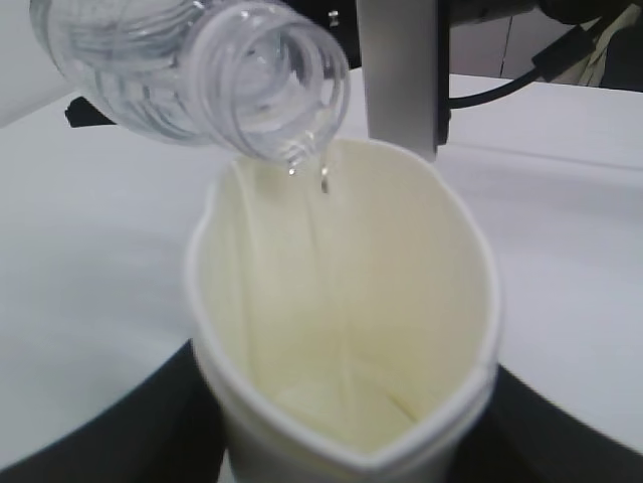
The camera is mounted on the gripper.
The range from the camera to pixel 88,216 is 35 centimetres.
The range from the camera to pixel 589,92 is 52 centimetres.
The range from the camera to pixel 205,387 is 9 centimetres.
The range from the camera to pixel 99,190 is 38 centimetres.
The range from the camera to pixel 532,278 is 29 centimetres.
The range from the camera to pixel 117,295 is 29 centimetres.
